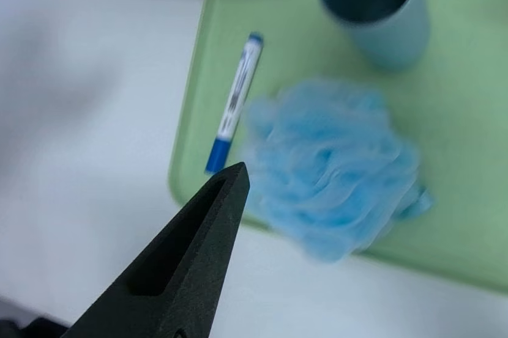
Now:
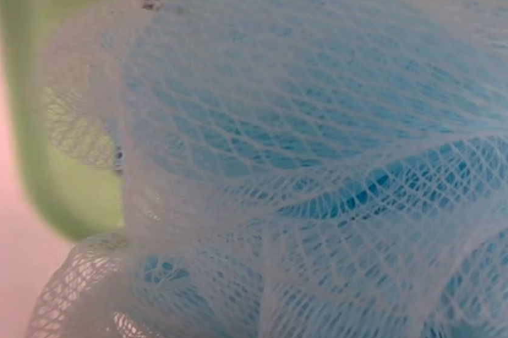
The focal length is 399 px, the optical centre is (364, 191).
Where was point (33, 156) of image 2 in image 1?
[176, 170]
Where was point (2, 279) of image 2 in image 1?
[144, 230]
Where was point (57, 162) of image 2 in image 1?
[184, 172]
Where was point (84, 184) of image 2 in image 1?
[191, 182]
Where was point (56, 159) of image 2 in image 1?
[184, 171]
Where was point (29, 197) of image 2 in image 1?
[168, 188]
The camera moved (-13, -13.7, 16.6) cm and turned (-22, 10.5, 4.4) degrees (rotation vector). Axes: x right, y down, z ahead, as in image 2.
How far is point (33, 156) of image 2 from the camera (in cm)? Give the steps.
Match in image 1: (176, 170)
Lens distortion: small
With the camera's turn undone = (176, 170) rotated by (22, -10.5, -4.4) degrees = (42, 13)
Disparity in y = 13 − 156 = -143 px
Pixels from centre = 13 − 191 = -178 px
Depth = (focal length × move down − pixels from centre × move ahead) / disparity = (399 × (-13.7) − (-178) × 16.6) / (-143) = (-5466.3 − (-2954.8)) / (-143) = -2511.5 / (-143) = 17.6 cm
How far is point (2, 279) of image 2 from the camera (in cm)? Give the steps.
Match in image 1: (144, 230)
Lens distortion: small
With the camera's turn undone = (144, 230) rotated by (22, -10.5, -4.4) degrees = (25, 91)
Disparity in y = 91 − 279 = -188 px
Pixels from centre = 91 − 191 = -100 px
Depth = (focal length × move down − pixels from centre × move ahead) / disparity = (399 × (-13.7) − (-100) × 16.6) / (-188) = (-5466.3 − (-1660)) / (-188) = -3806.3 / (-188) = 20.2 cm
